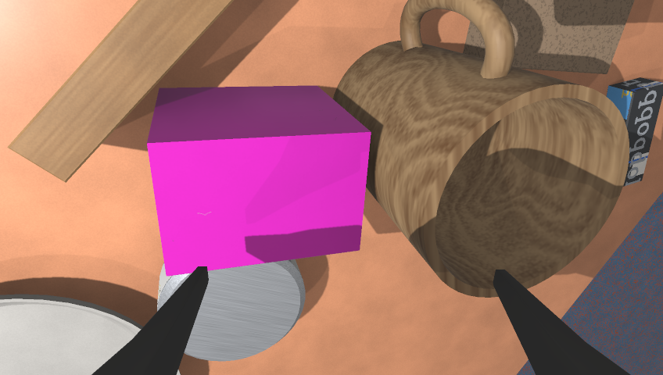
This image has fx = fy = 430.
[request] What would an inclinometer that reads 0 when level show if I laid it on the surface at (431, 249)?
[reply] 0 deg.
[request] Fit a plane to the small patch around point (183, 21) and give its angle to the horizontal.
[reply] 0 deg.
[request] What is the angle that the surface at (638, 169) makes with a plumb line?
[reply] 90 deg.
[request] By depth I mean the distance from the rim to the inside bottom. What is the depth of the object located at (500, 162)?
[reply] 11.7 centimetres.
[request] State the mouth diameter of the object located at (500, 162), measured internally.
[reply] 8.0 centimetres.
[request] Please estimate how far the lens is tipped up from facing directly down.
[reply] 31 deg.
